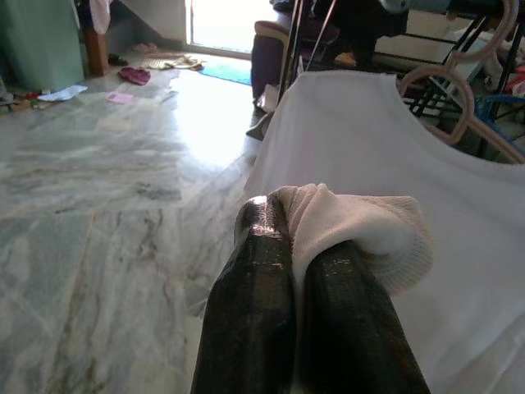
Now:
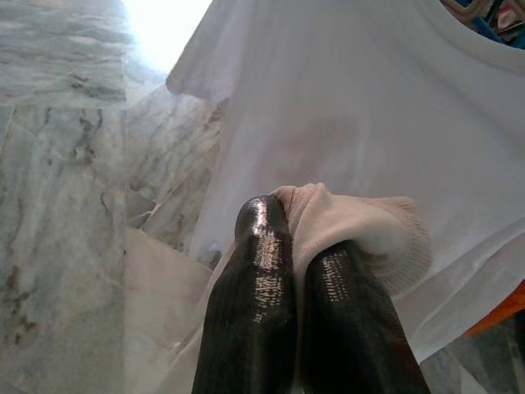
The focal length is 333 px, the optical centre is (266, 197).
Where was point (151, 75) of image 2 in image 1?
[201, 175]
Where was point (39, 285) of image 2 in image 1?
[113, 375]
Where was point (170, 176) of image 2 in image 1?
[222, 264]
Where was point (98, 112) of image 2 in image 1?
[159, 212]
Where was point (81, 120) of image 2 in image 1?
[145, 220]
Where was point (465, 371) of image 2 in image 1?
out of view
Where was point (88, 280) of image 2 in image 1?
[154, 369]
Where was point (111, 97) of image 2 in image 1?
[169, 197]
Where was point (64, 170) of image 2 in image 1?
[132, 265]
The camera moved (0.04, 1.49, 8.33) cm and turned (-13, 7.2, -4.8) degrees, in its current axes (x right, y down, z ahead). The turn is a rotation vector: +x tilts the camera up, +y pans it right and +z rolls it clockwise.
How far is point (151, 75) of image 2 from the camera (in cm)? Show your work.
Same point in image 1: (201, 175)
Lens distortion: small
With the camera's turn undone = (201, 175) rotated by (13, -7.2, 4.8) degrees = (158, 87)
Shift in y = 87 − 75 = 12 px
Pixels from centre = 87 − 197 = -110 px
Depth = (focal length × move down − pixels from centre × move ahead) ÷ shift = (333 × 1.49 − (-110) × 8.33) ÷ 12 = (496.17 − (-916.3)) ÷ 12 = 1412.47 ÷ 12 = 117.7 cm
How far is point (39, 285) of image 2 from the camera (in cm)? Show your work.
Same point in image 1: (113, 375)
Lens distortion: small
With the camera's turn undone = (113, 375) rotated by (13, -7.2, 4.8) degrees = (64, 281)
Shift in x = 64 − 39 = 25 px
Pixels from centre = 64 − 266 = -202 px
Depth = (focal length × move right − pixels from centre × move ahead) ÷ shift = (333 × 0.04 − (-202) × 8.33) ÷ 25 = (13.32 − (-1682.66)) ÷ 25 = 1695.98 ÷ 25 = 67.8 cm
